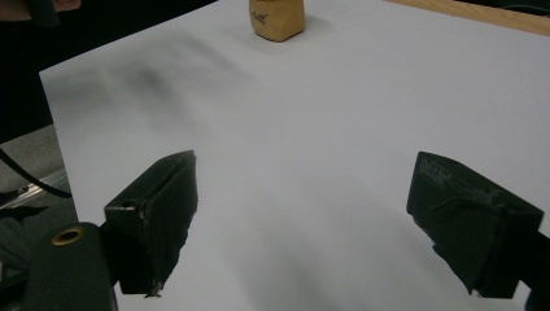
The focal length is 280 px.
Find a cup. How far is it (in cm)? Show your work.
Location: (276, 20)
Edge pixels: (251, 21), (305, 21)
Size in pixels = 305 - 251 = 54 px
Real size ≈ 8.0 cm
Depth = focal length × real size / size in pixels = 280 × 8.0 / 54 = 41.5 cm
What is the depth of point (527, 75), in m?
0.28
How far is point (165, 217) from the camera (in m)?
0.07
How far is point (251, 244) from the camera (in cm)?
20.2
